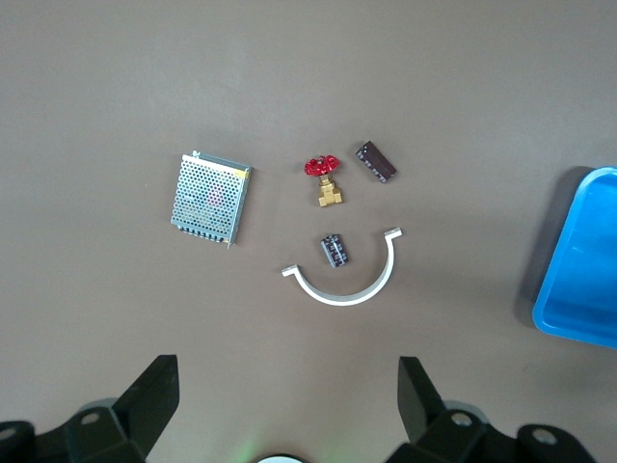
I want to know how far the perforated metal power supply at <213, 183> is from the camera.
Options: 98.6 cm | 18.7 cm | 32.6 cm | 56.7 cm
56.7 cm
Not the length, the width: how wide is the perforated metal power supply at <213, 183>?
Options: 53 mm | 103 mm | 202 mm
103 mm
